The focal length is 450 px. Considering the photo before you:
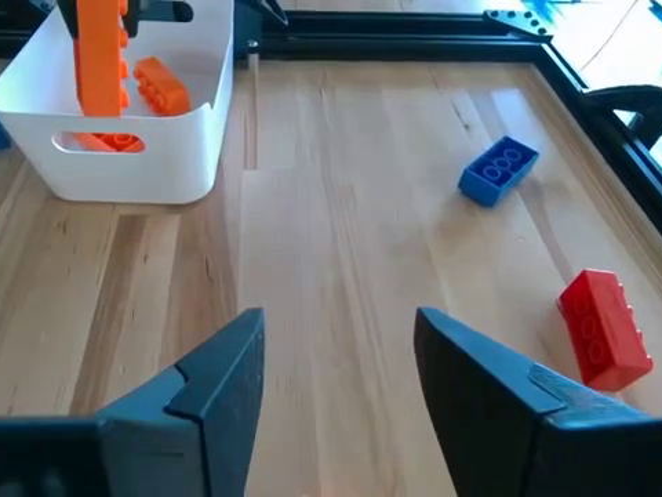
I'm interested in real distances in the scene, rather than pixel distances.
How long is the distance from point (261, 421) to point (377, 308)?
0.102m

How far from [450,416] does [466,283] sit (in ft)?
0.782

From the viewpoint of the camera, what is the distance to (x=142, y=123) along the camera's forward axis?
0.886 feet

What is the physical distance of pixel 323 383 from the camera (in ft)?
0.844

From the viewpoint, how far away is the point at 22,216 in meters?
0.311

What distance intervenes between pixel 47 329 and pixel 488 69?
0.494 metres

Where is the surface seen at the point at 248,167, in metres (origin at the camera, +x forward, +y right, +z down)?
(0.368, -0.068, -0.067)

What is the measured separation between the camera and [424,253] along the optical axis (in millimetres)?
328

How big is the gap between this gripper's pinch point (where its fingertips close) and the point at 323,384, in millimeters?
159

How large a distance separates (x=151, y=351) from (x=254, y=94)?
0.916 feet

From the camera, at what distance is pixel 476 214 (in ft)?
1.179

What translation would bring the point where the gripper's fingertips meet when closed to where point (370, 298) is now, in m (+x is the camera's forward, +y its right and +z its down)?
(0.189, 0.023, 0.014)

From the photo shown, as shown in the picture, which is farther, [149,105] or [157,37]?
[157,37]

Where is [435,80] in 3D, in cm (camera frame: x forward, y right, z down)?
(48.4, 11.0, -17.8)

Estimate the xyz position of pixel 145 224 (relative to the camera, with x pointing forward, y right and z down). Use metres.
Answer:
(0.317, -0.135, -0.018)

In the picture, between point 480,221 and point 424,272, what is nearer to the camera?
point 424,272

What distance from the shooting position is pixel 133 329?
26.4 centimetres

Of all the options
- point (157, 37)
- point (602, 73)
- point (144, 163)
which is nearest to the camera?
point (144, 163)

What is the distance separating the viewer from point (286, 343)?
10.65 inches

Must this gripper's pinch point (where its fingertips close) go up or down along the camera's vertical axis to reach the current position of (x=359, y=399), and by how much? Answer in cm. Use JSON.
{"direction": "down", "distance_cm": 6.6}

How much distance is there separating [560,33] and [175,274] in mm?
534

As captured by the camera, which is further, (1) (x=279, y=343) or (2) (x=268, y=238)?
(2) (x=268, y=238)

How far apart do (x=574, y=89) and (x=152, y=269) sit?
440 mm

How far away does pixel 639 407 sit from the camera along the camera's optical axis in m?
0.270

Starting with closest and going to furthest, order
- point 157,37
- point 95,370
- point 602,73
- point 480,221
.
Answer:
point 95,370 → point 480,221 → point 157,37 → point 602,73

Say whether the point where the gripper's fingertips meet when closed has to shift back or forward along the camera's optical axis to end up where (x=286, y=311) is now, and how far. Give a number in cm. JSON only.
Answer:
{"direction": "forward", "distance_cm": 17.5}

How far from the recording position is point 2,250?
0.951 ft
